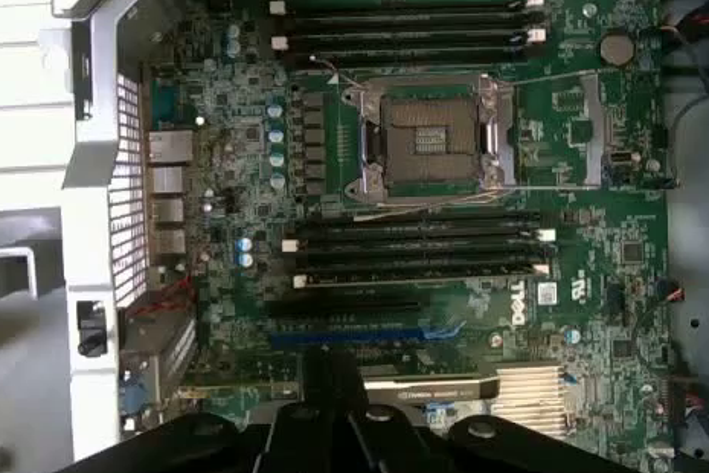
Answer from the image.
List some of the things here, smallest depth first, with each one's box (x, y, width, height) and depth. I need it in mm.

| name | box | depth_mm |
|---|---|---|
| blue plastic part | [120, 377, 29, 38] | 245 |
| blue plastic part | [151, 85, 27, 45] | 355 |
| blue plastic part | [270, 323, 194, 25] | 357 |

